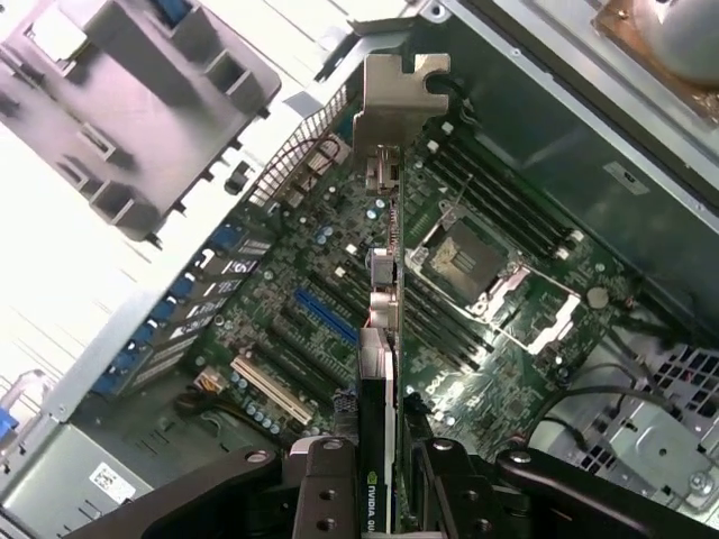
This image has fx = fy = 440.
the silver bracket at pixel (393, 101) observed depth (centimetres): 12
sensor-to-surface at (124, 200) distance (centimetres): 39
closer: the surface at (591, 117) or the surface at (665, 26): surface at (591, 117)
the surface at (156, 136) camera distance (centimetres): 41
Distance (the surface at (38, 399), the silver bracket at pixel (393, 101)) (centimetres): 29
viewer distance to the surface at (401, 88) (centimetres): 12
